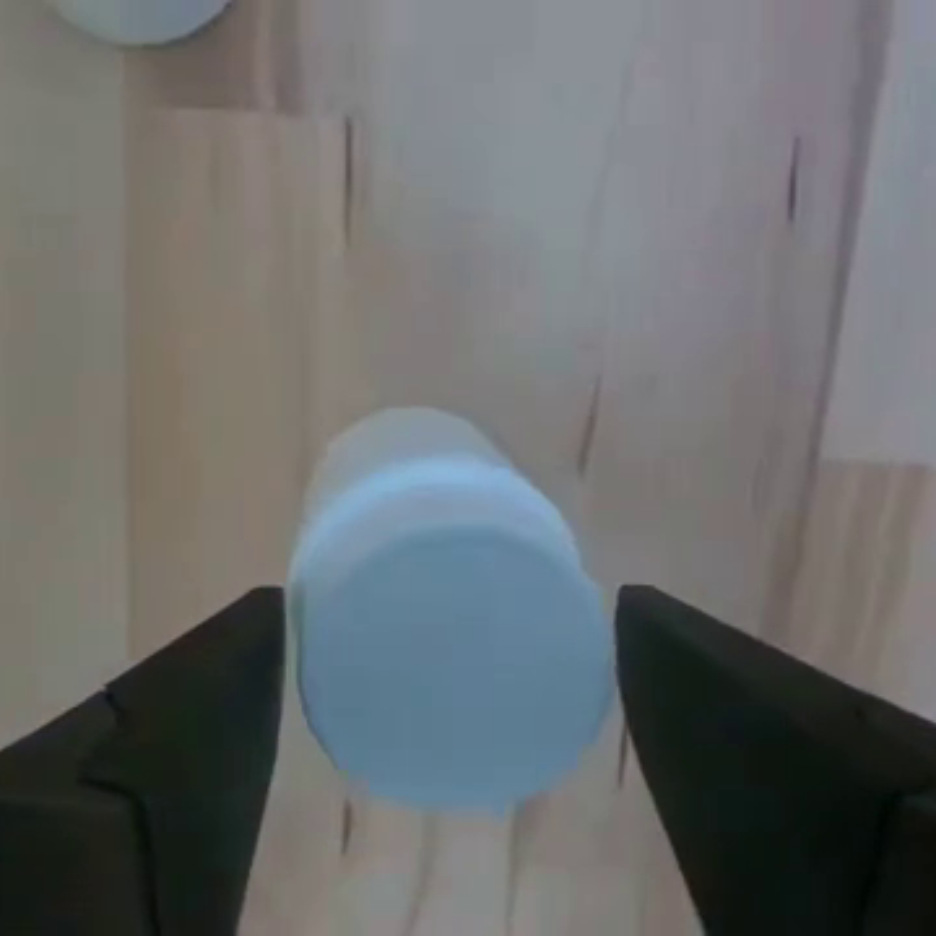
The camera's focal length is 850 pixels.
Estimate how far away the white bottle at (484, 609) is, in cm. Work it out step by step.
Actual size ≈ 3.5 cm
Endpoints: (289, 609), (601, 609)
Size in the image = 601 - 289 = 312 px
Depth = focal length × actual size / size in the image = 850 × 3.5 / 312 = 9.5 cm
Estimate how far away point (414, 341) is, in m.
0.15
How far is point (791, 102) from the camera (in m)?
0.15
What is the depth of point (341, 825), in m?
0.17
